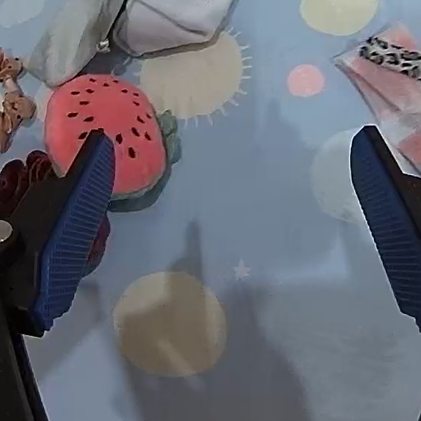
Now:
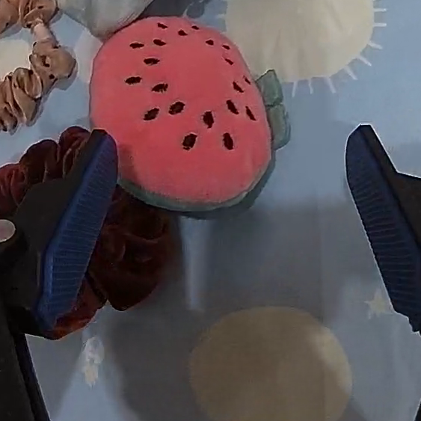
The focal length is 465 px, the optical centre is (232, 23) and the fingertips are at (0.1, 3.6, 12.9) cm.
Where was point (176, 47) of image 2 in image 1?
[101, 94]
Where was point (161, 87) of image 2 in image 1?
[89, 119]
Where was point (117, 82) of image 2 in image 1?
[62, 117]
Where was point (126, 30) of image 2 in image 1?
[69, 83]
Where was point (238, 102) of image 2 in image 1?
[139, 129]
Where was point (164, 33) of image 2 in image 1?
[94, 85]
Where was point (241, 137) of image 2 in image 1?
[141, 153]
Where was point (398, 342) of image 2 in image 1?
[258, 295]
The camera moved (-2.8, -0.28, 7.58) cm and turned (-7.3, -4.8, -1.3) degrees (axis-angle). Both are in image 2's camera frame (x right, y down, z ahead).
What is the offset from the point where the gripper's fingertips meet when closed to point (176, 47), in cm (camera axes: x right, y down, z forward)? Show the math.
In image 1: (101, 94)
Lens distortion: too large to triangulate
Depth by eye ≈ 14.8 cm
Right of the camera = (x − centre x) × depth / focal length = (176 − 232) × 14.8 / 465 = -1.8 cm
Down from the camera = (y − centre y) × depth / focal length = (47 − 23) × 14.8 / 465 = 0.8 cm
Offset = (right, down, depth) − fingertips = (-1.8, 0.8, 14.8) − (0.1, 3.6, 12.9) = (-1.9, -2.8, 1.9) cm
Would the fingertips close on that exact spot? no
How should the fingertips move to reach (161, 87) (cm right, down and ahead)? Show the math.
In image 1: (89, 119)
Lens distortion: too large to triangulate
Depth by eye ≈ 13.8 cm
Right of the camera = (x − centre x) × depth / focal length = (161 − 232) × 13.8 / 465 = -2.1 cm
Down from the camera = (y − centre y) × depth / focal length = (87 − 23) × 13.8 / 465 = 1.9 cm
Offset = (right, down, depth) − fingertips = (-2.1, 1.9, 13.8) − (0.1, 3.6, 12.9) = (-2.2, -1.7, 0.9) cm
Would the fingertips close on that exact spot? maybe
